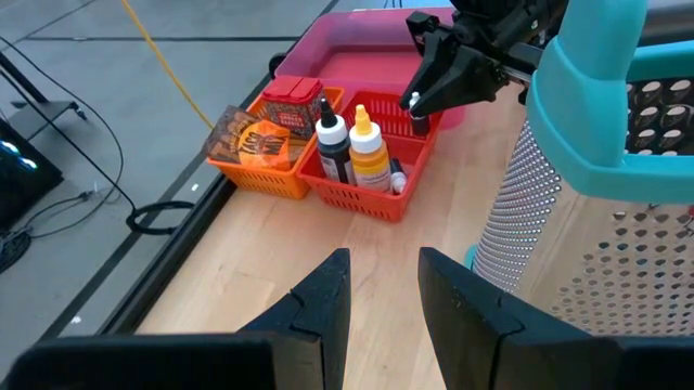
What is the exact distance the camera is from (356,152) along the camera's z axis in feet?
1.012

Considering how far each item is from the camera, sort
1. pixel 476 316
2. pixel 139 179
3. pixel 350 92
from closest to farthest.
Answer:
pixel 476 316
pixel 350 92
pixel 139 179

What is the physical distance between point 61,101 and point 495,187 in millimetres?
3063

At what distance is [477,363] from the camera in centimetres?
6.7

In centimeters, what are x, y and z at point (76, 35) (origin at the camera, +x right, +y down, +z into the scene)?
(-282.4, -169.1, 358.3)

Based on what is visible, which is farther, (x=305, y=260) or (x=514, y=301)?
(x=305, y=260)

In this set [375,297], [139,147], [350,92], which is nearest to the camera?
[375,297]

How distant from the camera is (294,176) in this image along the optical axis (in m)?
0.355

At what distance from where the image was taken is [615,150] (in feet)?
0.392

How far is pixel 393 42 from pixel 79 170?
7.172 feet

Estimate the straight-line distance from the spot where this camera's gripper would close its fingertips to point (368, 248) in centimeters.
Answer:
23.3

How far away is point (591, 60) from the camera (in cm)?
11.6

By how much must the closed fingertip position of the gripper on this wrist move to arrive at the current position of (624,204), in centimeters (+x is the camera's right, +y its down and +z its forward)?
(9.3, -1.7, 2.1)

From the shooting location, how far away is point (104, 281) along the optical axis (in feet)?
4.747

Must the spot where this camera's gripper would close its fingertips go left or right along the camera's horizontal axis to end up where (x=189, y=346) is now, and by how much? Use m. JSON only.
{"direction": "left", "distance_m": 0.027}

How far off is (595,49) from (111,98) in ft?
10.188

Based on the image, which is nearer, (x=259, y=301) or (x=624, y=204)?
(x=624, y=204)

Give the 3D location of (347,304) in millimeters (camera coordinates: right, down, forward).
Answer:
(-1, 28, 92)

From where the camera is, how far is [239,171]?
0.382 meters

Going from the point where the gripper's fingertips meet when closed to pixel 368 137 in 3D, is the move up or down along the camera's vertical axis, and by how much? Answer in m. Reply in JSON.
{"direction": "up", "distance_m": 0.071}

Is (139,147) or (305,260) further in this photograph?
(139,147)

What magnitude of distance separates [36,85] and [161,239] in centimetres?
248.0

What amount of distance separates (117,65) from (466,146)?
3.425 meters

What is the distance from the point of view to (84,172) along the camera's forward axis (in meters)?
1.983

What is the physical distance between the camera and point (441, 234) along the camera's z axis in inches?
13.24

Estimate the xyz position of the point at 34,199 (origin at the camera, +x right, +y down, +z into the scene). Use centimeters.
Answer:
(-172.2, 0.6, 189.2)

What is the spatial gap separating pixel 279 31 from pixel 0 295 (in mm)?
2346
